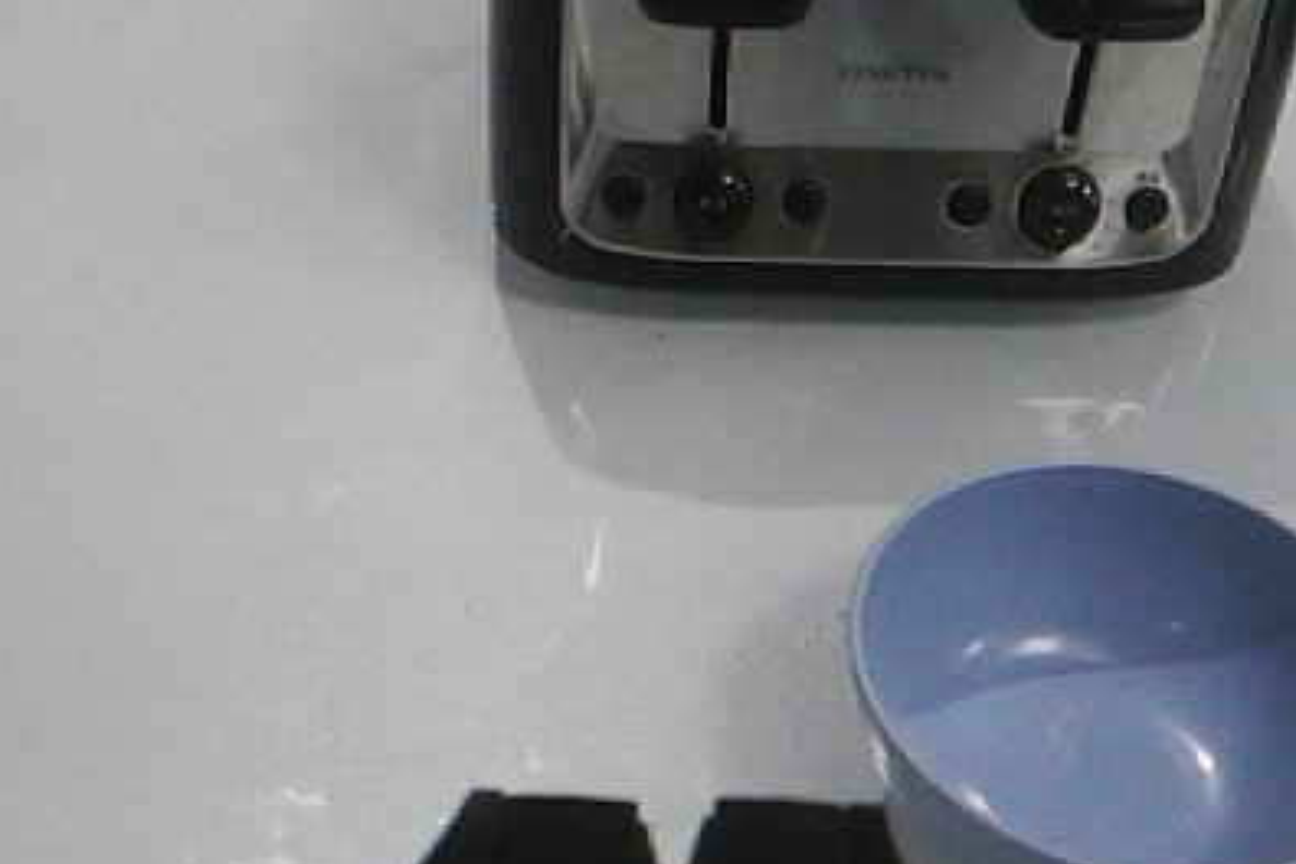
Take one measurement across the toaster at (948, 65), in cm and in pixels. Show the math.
Physical size: about 25.1 cm
Endpoints: (492, 65), (1287, 65)
Apparent size = 1287 - 492 = 795 px
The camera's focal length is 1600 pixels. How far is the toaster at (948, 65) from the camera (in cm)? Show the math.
Depth = focal length * physical size / apparent size = 1600 * 25.1 / 795 = 50.5 cm
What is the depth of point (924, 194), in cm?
53.5
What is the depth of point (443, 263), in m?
0.586
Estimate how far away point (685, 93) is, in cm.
51.4
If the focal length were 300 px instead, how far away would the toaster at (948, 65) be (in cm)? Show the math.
Depth = focal length * physical size / apparent size = 300 * 25.1 / 795 = 9.5 cm
